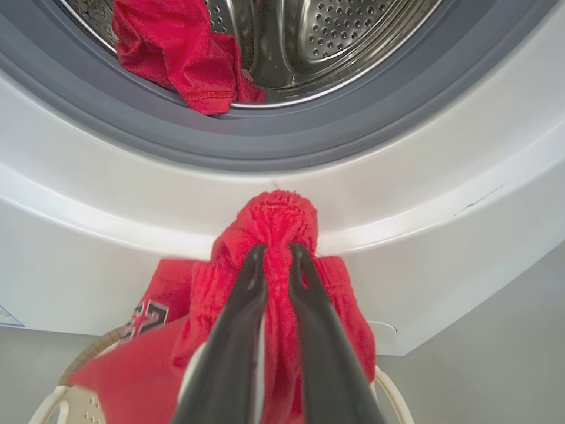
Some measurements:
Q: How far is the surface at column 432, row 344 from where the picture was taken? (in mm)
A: Around 460 mm.
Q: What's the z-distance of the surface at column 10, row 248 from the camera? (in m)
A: Its depth is about 0.224 m.
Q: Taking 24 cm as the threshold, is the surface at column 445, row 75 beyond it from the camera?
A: nope
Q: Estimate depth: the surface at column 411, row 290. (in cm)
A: It's about 28.0 cm away.
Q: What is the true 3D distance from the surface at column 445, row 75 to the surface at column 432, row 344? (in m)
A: Roughly 0.453 m in a straight line.
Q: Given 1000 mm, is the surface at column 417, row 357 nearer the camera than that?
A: yep
